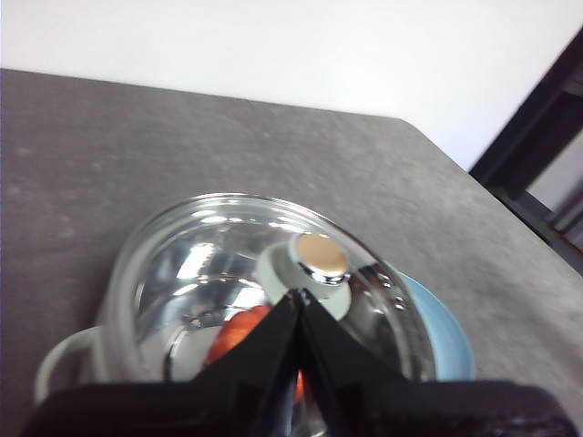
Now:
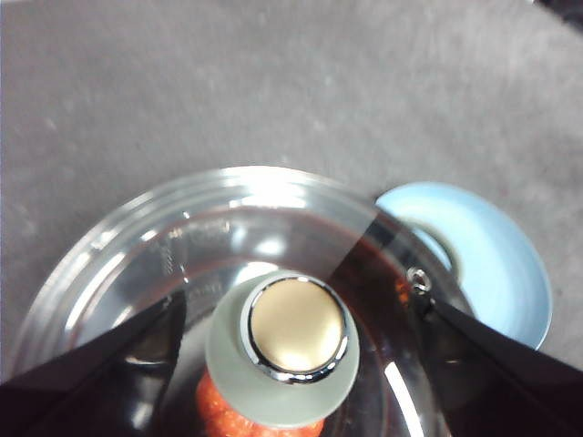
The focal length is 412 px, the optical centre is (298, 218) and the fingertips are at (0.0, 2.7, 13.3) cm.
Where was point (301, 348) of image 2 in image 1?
[324, 268]
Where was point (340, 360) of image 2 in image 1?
[345, 280]
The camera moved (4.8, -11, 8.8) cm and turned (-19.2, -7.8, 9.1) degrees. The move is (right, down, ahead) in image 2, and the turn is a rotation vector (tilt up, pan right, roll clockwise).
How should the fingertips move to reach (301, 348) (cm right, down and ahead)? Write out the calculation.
Match in image 1: (324, 268)
Lens distortion: small
Corrected for the turn = (324, 268) rotated by (19.2, 7.8, -9.1) degrees = (379, 119)
Parallax in y = 119 - 348 = -229 px
Pixels from centre = 119 - 218 = -99 px
Depth = (focal length * move down - pixels from centre * move ahead) / parallax = (412 * (-11) - (-99) * 8.8) / (-229) = (-4532 - (-871.2)) / (-229) = -3660.8 / (-229) = 16.0 cm
Right of the camera = (x - centre x) * depth / focal length = (301 - 298) * 16.0 / 412 = 0.1 cm
Down from the camera = (y - centre y) * depth / focal length = (348 - 218) * 16.0 / 412 = 5.0 cm
From the fingertips = (right, down, depth) - fingertips = (0.1, 5.0, 16.0) - (0.0, 2.7, 13.3) = (0.1, 2.3, 2.7) cm
Is that point where the fingertips would close? no
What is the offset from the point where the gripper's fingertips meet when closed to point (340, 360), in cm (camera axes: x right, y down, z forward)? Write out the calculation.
Match in image 1: (345, 280)
Lens distortion: small
Corrected for the turn = (345, 280) rotated by (19.2, 7.8, -9.1) degrees = (402, 127)
Parallax in y = 127 - 360 = -233 px
Pixels from centre = 127 - 218 = -91 px
Depth = (focal length * move down - pixels from centre * move ahead) / parallax = (412 * (-11) - (-91) * 8.8) / (-233) = (-4532 - (-800.8)) / (-233) = -3731.2 / (-233) = 16.0 cm
Right of the camera = (x - centre x) * depth / focal length = (340 - 298) * 16.0 / 412 = 1.6 cm
Down from the camera = (y - centre y) * depth / focal length = (360 - 218) * 16.0 / 412 = 5.5 cm
From the fingertips = (right, down, depth) - fingertips = (1.6, 5.5, 16.0) - (0.0, 2.7, 13.3) = (1.6, 2.8, 2.7) cm
Is that point where the fingertips would close? no
